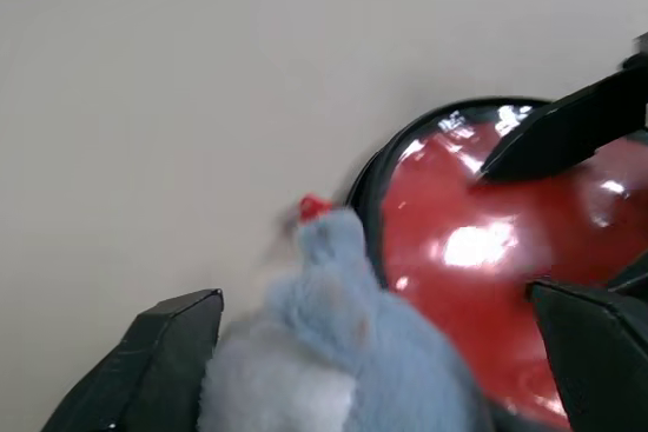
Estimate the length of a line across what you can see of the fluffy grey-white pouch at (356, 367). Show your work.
Actual size ≈ 5.0 cm
Edge pixels: (214, 352), (474, 381)
Size in pixels = √((474 − 214)² + (381 − 352)²) = 262 px
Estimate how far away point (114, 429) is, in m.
0.06
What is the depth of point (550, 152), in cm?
17.6
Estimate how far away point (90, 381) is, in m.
0.07
